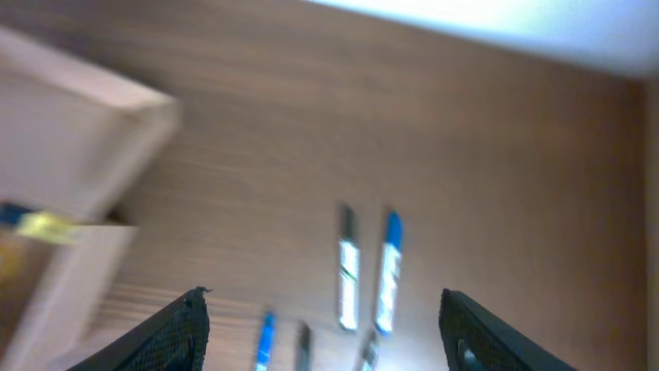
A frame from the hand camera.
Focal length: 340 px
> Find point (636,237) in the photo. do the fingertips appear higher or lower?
Lower.
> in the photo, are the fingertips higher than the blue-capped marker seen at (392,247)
No.
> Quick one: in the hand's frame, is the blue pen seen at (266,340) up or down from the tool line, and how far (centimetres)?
24.7 cm down.
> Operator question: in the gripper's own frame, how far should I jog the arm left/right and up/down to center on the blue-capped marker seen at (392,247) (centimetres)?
8.0 cm right, then 17.1 cm down.
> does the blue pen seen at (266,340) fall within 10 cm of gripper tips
No.
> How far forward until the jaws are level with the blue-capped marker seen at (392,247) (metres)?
Around 0.272 m.
